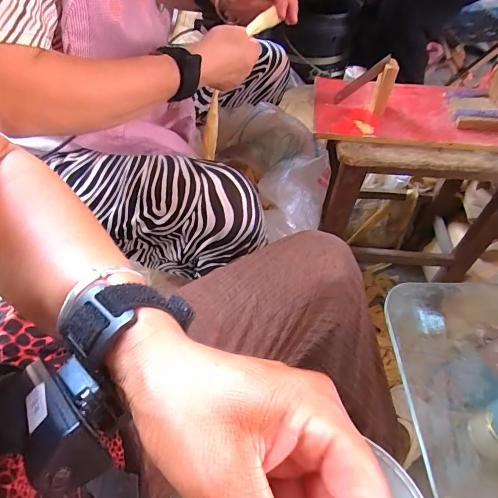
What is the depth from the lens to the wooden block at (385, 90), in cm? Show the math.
Opposite edges: (393, 59), (373, 114)
True size parallel to the image plane: about 9.2 cm
Apparent size = sqrt((393 - 373)^2 + (114 - 59)^2) = 59 px
Focal length: about 380 px
Distance = focal length * true size / apparent size = 380 * 9.2 / 59 = 59.3 cm
